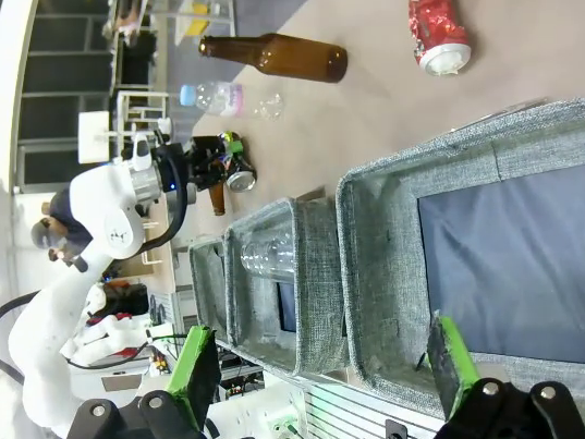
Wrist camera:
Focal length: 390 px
camera-nearest of the spot at pixel (452, 187) and the spot at pixel (220, 223) = The spot at pixel (452, 187).
camera-nearest of the spot at pixel (325, 63) and the spot at pixel (456, 297) = The spot at pixel (456, 297).
camera-nearest of the spot at pixel (413, 45) and the spot at pixel (146, 431) = The spot at pixel (146, 431).
depth to the spot at pixel (117, 352) = 91 inches.
point-to-point distance the spot at pixel (456, 297)–the spot at pixel (146, 431) = 13 inches.
